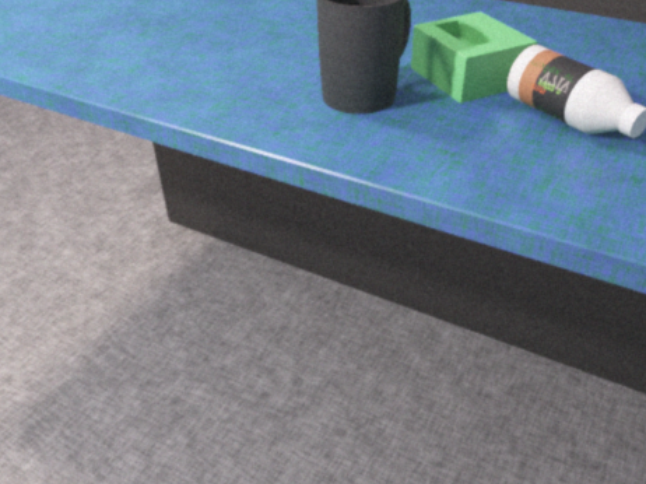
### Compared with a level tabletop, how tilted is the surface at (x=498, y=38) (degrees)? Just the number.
2

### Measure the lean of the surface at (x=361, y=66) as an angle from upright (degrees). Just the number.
2

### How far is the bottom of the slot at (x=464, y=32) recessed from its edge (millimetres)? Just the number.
18

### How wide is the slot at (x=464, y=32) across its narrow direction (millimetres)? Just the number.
36

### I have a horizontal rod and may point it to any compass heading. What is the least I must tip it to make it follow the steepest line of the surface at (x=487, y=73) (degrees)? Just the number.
90

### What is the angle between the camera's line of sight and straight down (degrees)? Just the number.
51

